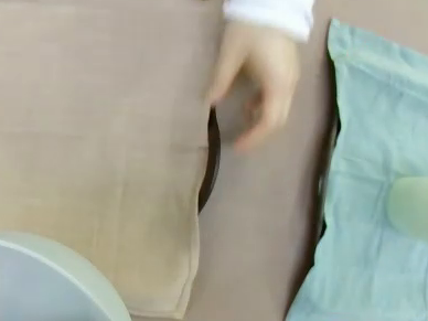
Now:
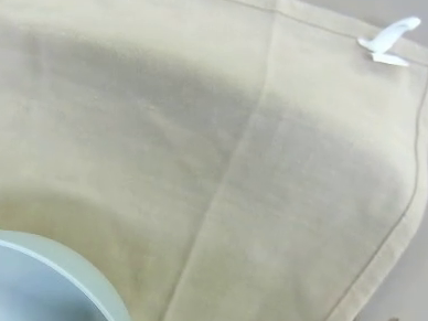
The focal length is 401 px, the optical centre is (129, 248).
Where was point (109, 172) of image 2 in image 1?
[88, 64]
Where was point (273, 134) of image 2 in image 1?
[152, 33]
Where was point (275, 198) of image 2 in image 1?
[159, 58]
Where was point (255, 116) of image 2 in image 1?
[143, 28]
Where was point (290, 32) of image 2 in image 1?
out of view
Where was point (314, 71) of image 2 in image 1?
[167, 9]
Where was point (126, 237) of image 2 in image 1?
[100, 89]
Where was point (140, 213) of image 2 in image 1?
[104, 78]
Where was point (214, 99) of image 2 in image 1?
[126, 26]
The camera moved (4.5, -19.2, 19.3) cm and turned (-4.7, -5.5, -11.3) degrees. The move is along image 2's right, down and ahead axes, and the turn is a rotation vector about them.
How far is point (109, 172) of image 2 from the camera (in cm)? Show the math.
Match in image 1: (88, 64)
Lens distortion: too large to triangulate
Depth by eye: about 18.2 cm
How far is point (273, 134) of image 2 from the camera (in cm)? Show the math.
Match in image 1: (152, 33)
Lens distortion: too large to triangulate
Depth by eye: about 15.7 cm
